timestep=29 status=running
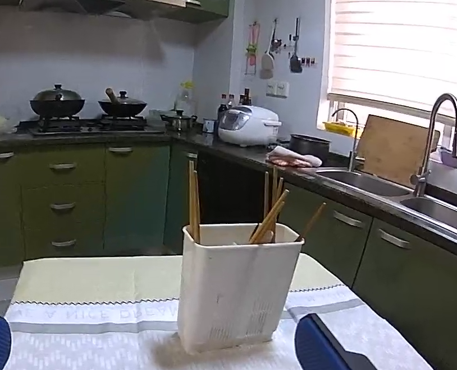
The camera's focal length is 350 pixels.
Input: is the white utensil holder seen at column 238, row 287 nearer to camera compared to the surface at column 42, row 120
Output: Yes
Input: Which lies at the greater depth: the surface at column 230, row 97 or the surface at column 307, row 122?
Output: surface at column 230, row 97
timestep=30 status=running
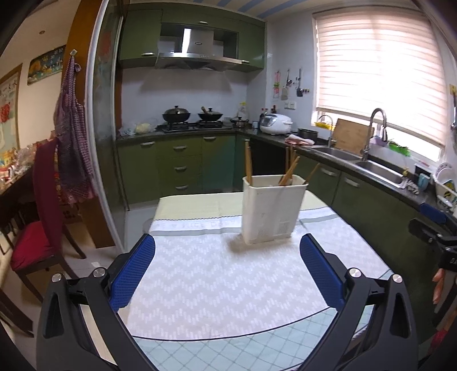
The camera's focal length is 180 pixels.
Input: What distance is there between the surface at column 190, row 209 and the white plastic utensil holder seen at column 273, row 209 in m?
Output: 0.28
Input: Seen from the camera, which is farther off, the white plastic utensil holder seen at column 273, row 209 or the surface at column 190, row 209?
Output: surface at column 190, row 209
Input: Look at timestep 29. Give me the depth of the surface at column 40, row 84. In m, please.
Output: 1.92
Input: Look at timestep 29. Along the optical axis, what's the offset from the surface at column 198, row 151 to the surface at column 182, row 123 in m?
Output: 0.47
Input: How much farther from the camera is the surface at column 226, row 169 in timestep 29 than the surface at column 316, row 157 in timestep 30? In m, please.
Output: 0.57
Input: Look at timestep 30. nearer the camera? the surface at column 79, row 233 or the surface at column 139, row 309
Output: surface at column 139, row 309
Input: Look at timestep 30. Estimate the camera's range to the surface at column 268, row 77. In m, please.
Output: 1.91
